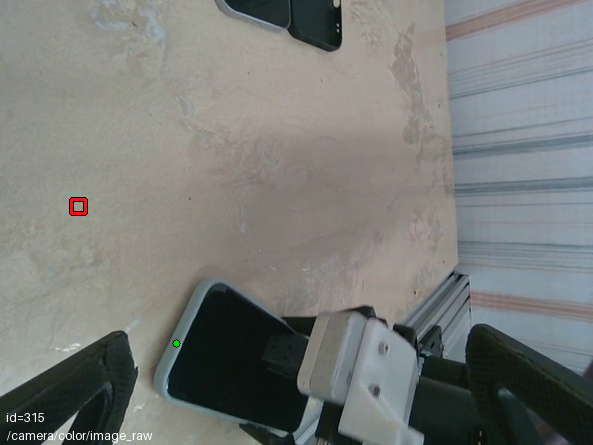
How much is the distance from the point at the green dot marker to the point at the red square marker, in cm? 9.2cm
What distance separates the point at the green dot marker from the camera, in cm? 20.6cm
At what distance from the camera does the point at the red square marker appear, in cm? 17.3cm
